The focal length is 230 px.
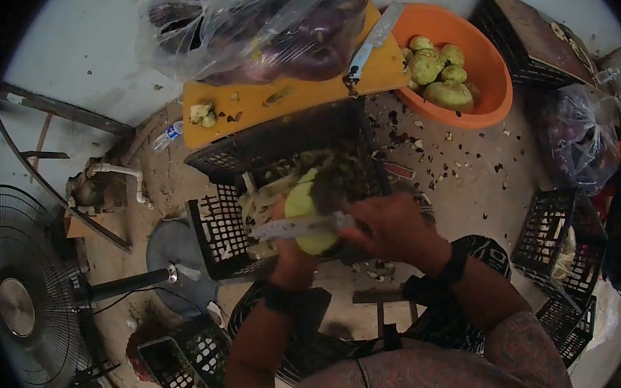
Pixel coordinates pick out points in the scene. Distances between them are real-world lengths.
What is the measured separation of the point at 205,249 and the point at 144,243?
0.587 meters

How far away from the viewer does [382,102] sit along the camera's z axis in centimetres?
73.5

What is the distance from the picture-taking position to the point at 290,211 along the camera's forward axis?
289 mm

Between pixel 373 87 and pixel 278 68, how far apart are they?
0.221 meters

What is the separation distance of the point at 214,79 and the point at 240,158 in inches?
11.49

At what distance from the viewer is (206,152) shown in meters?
0.555

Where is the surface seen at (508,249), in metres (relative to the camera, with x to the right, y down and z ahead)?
(0.750, 0.195, 0.609)

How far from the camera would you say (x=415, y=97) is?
0.541 metres

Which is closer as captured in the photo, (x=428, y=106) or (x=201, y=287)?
(x=428, y=106)

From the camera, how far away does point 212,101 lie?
525 millimetres

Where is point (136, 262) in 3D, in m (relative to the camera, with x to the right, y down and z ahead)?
(-0.853, 0.307, 0.837)

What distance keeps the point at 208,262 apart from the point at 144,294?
75.8 centimetres

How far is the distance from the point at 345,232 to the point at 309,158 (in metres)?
0.489

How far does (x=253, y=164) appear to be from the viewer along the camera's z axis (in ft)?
2.378

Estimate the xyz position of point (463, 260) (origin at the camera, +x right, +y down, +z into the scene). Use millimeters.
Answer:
(195, 82, 236)

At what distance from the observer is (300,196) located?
0.932 feet

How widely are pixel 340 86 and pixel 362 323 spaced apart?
2.371 feet

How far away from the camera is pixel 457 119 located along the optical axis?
49.4cm

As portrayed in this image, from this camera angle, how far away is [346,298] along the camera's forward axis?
0.703 metres

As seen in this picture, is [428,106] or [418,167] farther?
[418,167]
